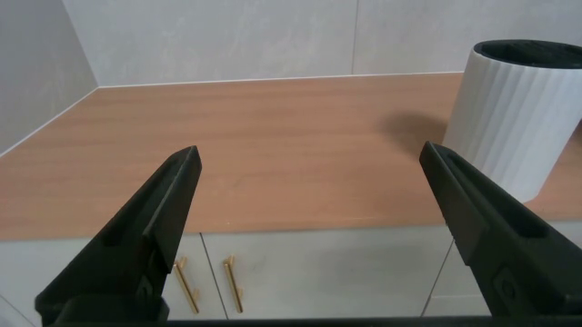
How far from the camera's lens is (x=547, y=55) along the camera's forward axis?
14.24 inches
